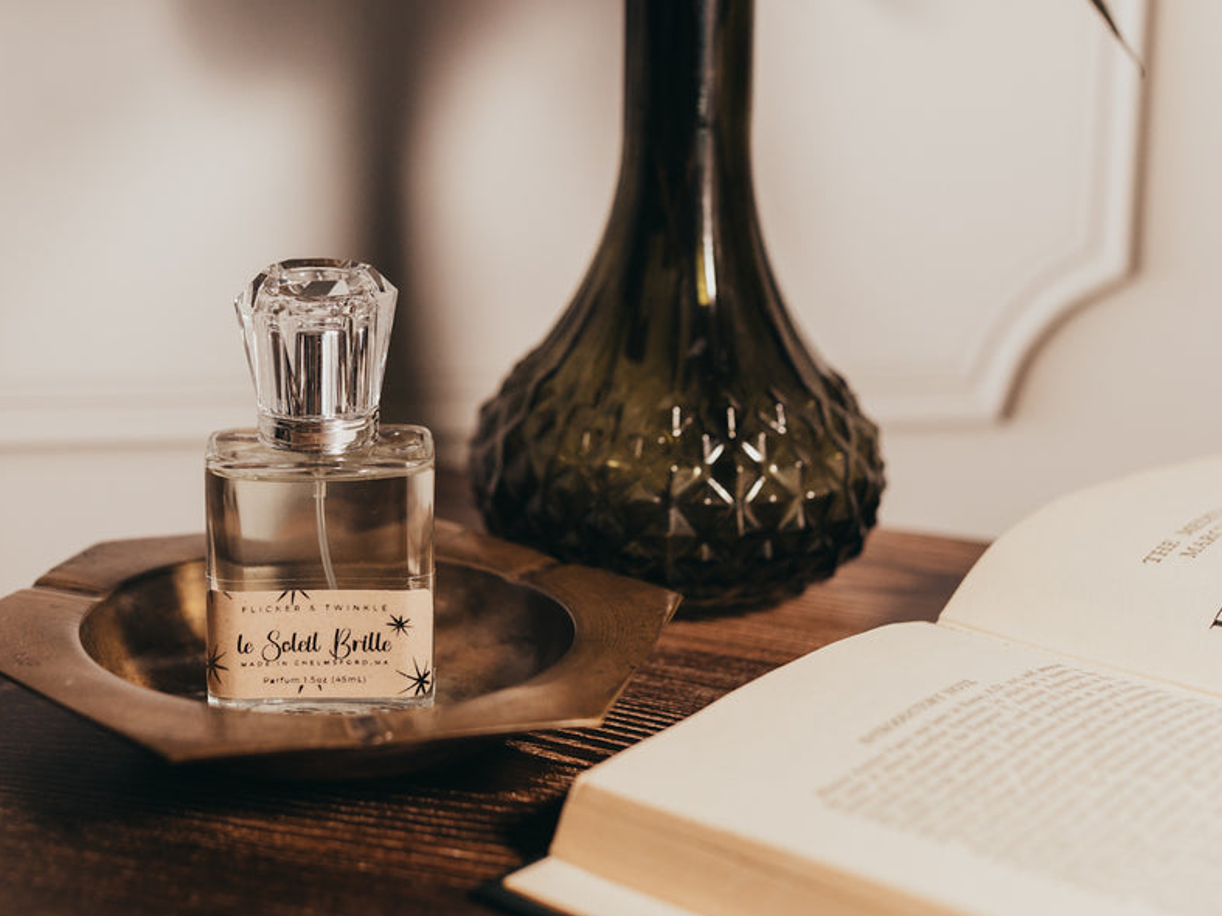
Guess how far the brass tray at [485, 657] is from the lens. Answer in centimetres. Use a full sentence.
From where the picture was taken, the brass tray at [485, 657] is about 46.9 cm away.
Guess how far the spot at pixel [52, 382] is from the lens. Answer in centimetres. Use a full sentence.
From where the picture was taken, the spot at pixel [52, 382] is about 67.4 cm away.
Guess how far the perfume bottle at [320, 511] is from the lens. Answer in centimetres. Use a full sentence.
From where the picture was taken, the perfume bottle at [320, 511] is about 42.6 cm away.
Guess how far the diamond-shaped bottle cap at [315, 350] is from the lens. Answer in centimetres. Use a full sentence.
From where the picture was taken, the diamond-shaped bottle cap at [315, 350] is about 43.8 cm away.
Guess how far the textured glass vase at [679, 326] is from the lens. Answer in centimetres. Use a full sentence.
From where the picture was taken, the textured glass vase at [679, 326] is about 51.9 cm away.
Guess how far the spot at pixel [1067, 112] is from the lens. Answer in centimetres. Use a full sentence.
From where the picture was taken, the spot at pixel [1067, 112] is about 73.8 cm away.
